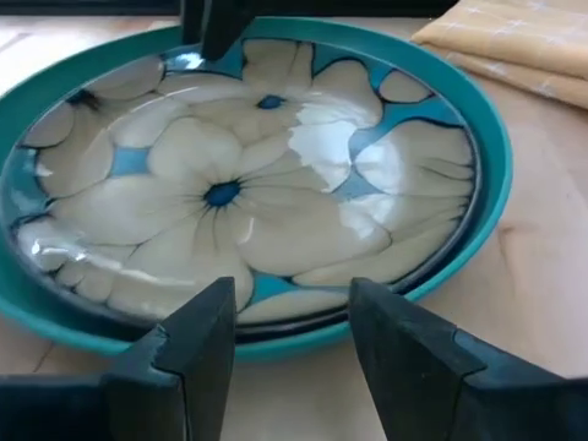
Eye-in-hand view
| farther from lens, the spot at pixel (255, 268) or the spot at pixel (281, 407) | the spot at pixel (255, 268) |
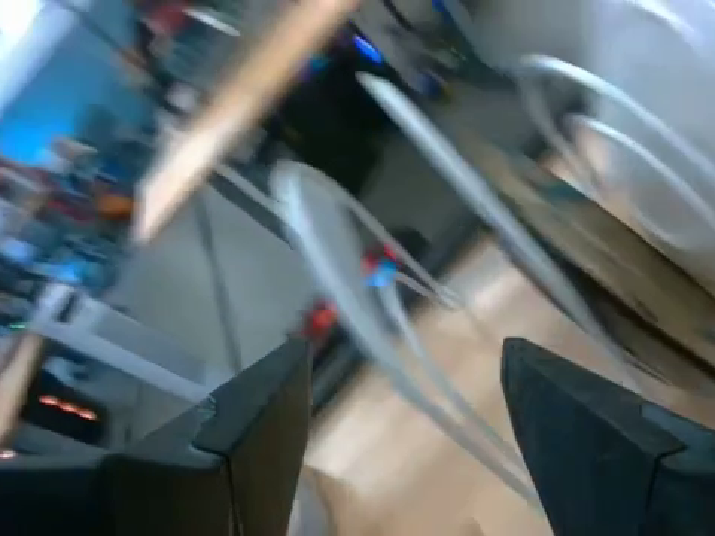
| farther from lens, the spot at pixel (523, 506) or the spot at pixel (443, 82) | the spot at pixel (443, 82) |
